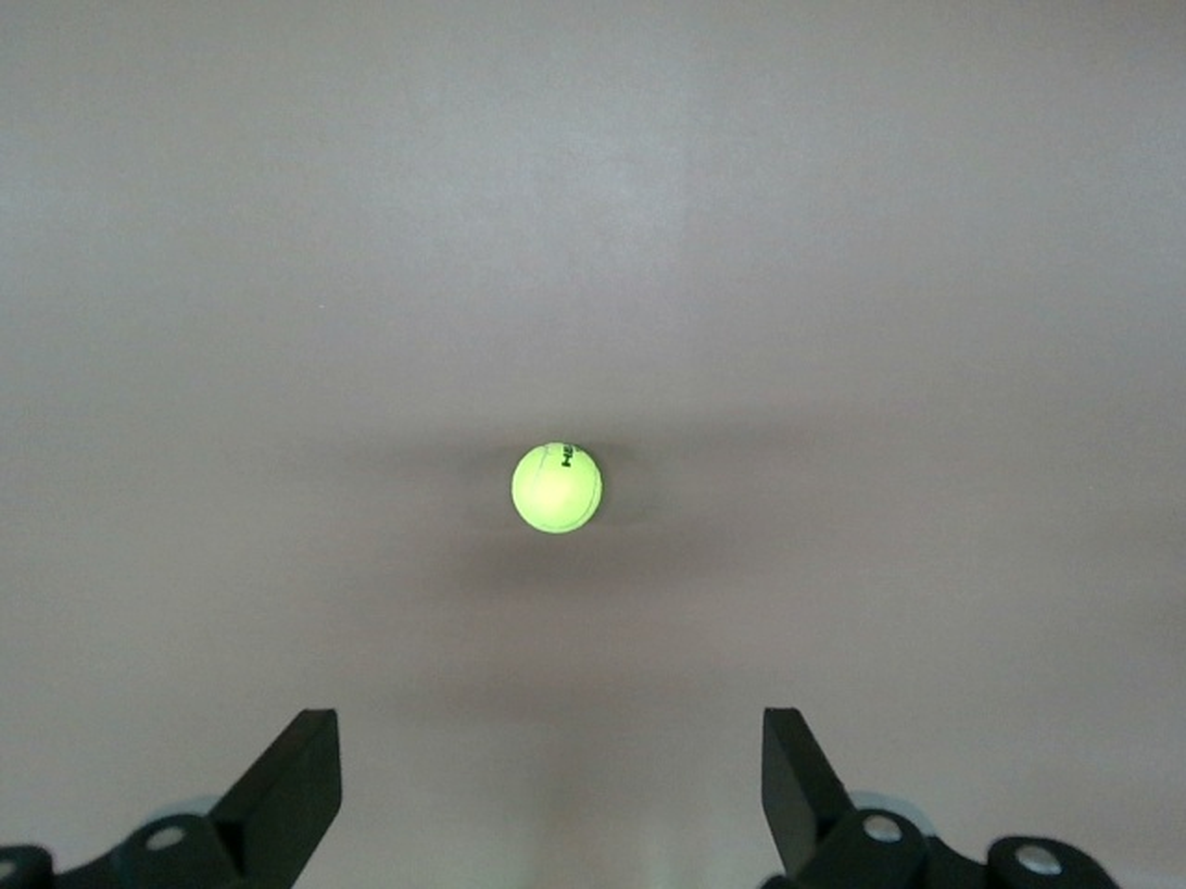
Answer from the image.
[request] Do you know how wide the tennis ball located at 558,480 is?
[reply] 0.062 meters
